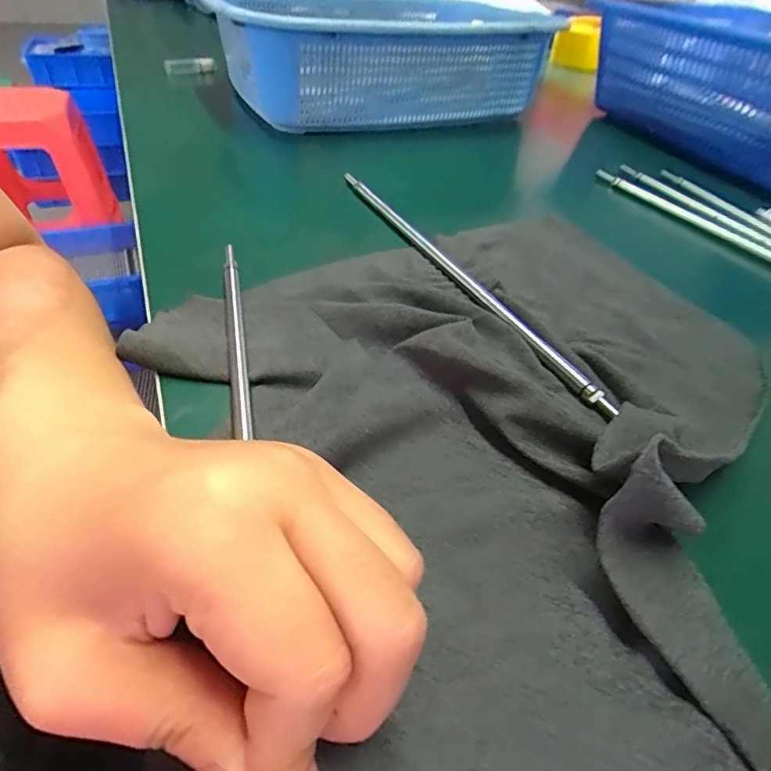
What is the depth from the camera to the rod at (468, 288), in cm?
28.7
